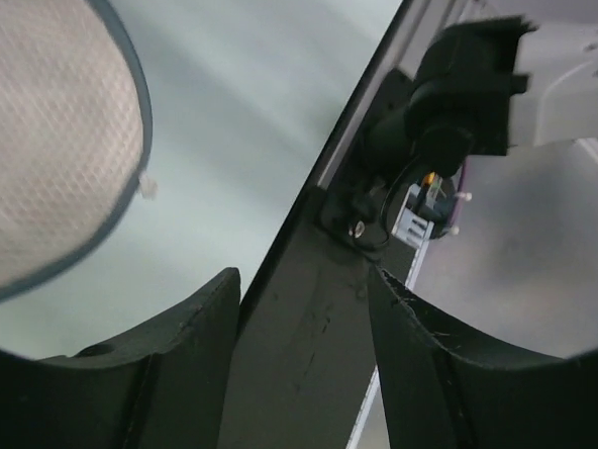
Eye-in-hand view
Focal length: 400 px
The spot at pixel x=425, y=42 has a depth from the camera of 0.449 m.
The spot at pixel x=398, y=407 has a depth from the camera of 0.101 m.
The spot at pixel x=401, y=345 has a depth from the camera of 0.097 m.
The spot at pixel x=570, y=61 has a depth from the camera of 0.226 m.
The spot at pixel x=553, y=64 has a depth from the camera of 0.230 m.
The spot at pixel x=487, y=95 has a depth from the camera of 0.240 m.
